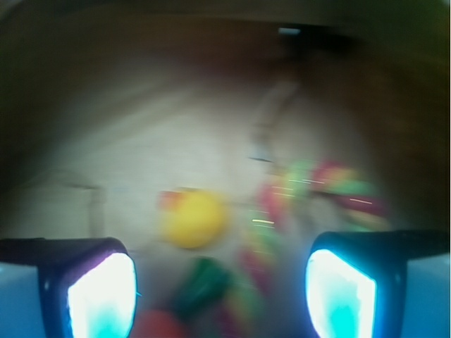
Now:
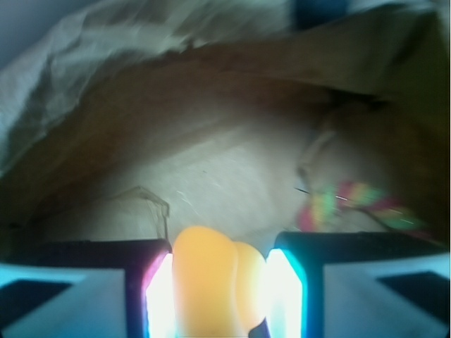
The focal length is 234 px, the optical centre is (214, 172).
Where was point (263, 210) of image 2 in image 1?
[215, 187]
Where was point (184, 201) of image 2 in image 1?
[119, 183]
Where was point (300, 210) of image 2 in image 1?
[259, 184]
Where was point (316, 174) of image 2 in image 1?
[277, 139]
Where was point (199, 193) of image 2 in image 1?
[138, 172]
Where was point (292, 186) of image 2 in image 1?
[248, 156]
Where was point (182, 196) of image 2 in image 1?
[117, 177]
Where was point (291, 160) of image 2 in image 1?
[246, 126]
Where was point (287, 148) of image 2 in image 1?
[241, 112]
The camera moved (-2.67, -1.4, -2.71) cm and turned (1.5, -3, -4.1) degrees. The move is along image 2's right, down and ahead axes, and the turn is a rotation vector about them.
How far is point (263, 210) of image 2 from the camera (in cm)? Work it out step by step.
Match in image 1: (215, 187)
Lens distortion: small
Without the rotation = (215, 187) rotated by (-1.5, 3, 4.1) degrees = (226, 194)
Disparity in x = 226 - 263 = -37 px
Pixels from centre = 226 - 214 = 12 px
Depth = (focal length * move right - pixels from centre * move ahead) / disparity = (234 * (-2.67) - 12 * (-2.71)) / (-37) = (-624.78 - (-32.52)) / (-37) = -592.26 / (-37) = 16.0 cm
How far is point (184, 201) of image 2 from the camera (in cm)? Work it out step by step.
Match in image 1: (119, 183)
Lens distortion: small
Without the rotation = (119, 183) rotated by (-1.5, 3, 4.1) degrees = (132, 183)
Disparity in x = 132 - 184 = -52 px
Pixels from centre = 132 - 214 = -82 px
Depth = (focal length * move right - pixels from centre * move ahead) / disparity = (234 * (-2.67) - (-82) * (-2.71)) / (-52) = (-624.78 - 222.22) / (-52) = -847 / (-52) = 16.3 cm
